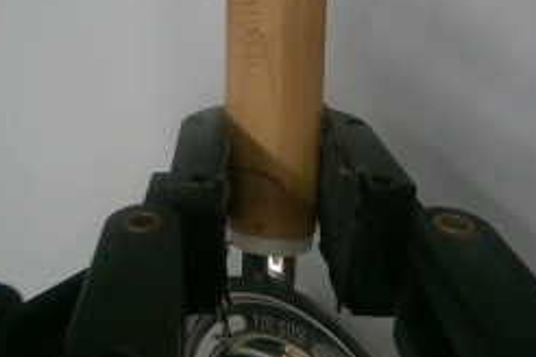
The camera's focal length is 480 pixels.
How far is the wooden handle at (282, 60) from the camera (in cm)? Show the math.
Physical size: about 2.0 cm
Edge pixels: (227, 60), (323, 60)
Size in the image = 323 - 227 = 96 px
Distance from the camera = focal length * physical size / size in the image = 480 * 2.0 / 96 = 10.0 cm
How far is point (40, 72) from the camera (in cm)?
20.5
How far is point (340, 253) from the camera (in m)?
0.083
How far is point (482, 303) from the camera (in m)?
0.056
